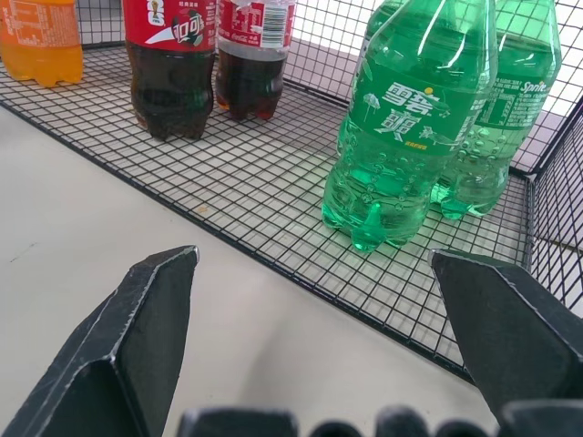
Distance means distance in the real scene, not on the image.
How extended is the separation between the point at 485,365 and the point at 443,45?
13.7 cm

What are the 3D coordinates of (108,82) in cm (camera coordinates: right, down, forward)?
(-18.1, -13.8, 35.8)

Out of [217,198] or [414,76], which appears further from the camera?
[217,198]

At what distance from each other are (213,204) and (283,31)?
174 mm

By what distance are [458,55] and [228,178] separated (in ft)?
0.537

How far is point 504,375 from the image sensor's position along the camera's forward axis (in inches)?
2.86

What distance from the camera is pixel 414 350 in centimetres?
17.1

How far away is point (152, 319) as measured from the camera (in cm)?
7.0

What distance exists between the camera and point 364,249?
0.731 feet

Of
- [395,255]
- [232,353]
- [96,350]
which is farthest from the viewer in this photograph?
[395,255]

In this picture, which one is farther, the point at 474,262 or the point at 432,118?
the point at 432,118

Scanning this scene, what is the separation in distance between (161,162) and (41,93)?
0.149m

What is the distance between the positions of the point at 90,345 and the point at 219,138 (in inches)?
10.62

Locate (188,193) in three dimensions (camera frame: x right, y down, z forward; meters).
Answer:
(-0.067, -0.017, 0.239)

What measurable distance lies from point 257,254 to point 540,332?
153 millimetres

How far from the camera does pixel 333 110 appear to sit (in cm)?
41.6

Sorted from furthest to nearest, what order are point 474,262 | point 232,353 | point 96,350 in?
point 232,353, point 474,262, point 96,350

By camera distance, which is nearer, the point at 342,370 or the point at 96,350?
the point at 96,350

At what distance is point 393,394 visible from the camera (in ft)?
0.502

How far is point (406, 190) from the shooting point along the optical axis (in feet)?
0.653

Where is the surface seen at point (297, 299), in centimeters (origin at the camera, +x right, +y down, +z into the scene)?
(0.4, 4.1, 18.6)

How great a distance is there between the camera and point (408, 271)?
0.716 ft

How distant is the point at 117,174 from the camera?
0.781 ft
